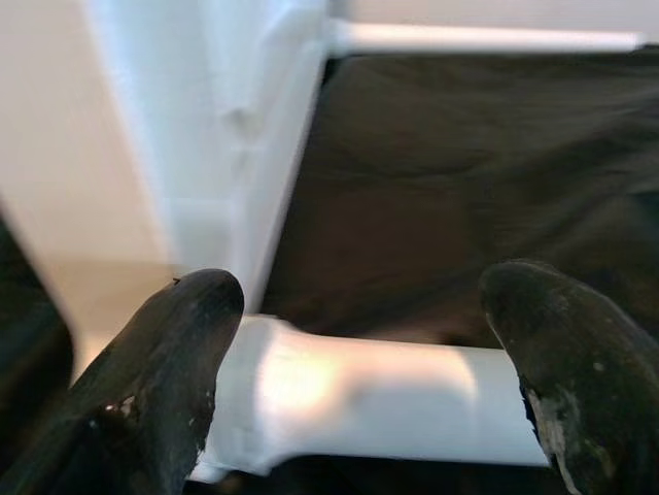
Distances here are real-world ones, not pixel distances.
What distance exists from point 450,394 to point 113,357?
0.090 meters

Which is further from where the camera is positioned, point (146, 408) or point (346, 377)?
point (346, 377)

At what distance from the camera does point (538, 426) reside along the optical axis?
0.254 feet

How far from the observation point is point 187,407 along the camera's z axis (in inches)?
2.82

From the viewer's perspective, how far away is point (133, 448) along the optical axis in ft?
0.191

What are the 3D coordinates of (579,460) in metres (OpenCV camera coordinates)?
(0.040, 0.035, 0.066)

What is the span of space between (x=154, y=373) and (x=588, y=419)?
2.65 inches

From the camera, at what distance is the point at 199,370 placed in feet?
0.245

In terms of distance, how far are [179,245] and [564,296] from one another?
85mm

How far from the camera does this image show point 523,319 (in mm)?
86

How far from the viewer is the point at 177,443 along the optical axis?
6.8 centimetres

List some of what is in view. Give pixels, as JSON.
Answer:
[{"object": "rod", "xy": [349, 400]}]

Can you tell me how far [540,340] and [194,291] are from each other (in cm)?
7.4

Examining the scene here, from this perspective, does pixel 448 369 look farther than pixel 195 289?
Yes

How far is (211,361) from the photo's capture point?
83mm

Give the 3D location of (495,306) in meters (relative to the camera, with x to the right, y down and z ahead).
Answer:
(0.037, 0.014, 0.091)

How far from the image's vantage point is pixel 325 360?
0.125 meters
